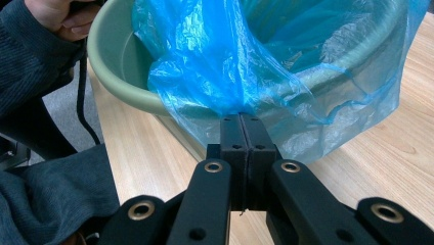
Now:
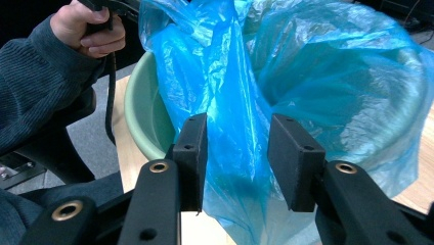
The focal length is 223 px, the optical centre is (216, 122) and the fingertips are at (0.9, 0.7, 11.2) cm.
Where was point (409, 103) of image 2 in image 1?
[390, 19]
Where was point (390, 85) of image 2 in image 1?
[374, 0]
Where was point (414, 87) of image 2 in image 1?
[396, 3]
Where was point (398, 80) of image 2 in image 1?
out of view
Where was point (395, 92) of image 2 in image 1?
[378, 7]
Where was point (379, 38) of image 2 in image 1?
out of view
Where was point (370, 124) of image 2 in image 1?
[349, 38]
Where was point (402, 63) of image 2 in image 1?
out of view
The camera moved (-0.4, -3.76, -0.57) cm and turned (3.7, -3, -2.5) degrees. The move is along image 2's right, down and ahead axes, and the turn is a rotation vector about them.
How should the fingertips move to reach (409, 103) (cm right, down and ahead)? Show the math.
Match in image 1: (390, 19)
Lens distortion: small
Without the rotation = (390, 19) rotated by (-3.7, 3, 2.5) degrees = (409, 40)
Disparity in y = 40 − 103 = -63 px
Pixels from centre = 40 − 122 = -82 px
Depth = (focal length × move down − pixels from centre × move ahead) ÷ disparity = (223 × (-3.76) − (-82) × (-0.57)) ÷ (-63) = (-838.48 − 46.74) ÷ (-63) = -885.22 ÷ (-63) = 14.1 cm
Right of the camera ≈ 12.4 cm
Down from the camera ≈ -1.2 cm
From the fingertips = (right, down, depth) − fingertips = (12.4, -1.2, 14.1) − (0.9, 0.7, 11.2) = (11.5, -1.9, 2.9) cm
Between the fingers? no
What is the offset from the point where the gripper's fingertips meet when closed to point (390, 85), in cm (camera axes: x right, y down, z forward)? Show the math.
Match in image 1: (374, 0)
Lens distortion: small
Without the rotation = (374, 0) rotated by (-3.7, 3, 2.5) degrees = (392, 21)
Disparity in y = 21 − 85 = -64 px
Pixels from centre = 21 − 122 = -101 px
Depth = (focal length × move down − pixels from centre × move ahead) ÷ disparity = (223 × (-3.76) − (-101) × (-0.57)) ÷ (-64) = (-838.48 − 57.57) ÷ (-64) = -896.05 ÷ (-64) = 14.0 cm
Right of the camera = (x − centre x) × depth ÷ focal length = (390 − 216) × 14.0 ÷ 223 = 10.9 cm
Down from the camera = (y − centre y) × depth ÷ focal length = (85 − 122) × 14.0 ÷ 223 = -2.3 cm
From the fingertips = (right, down, depth) − fingertips = (10.9, -2.3, 14.0) − (0.9, 0.7, 11.2) = (10.0, -3.0, 2.8) cm
Between the fingers? no
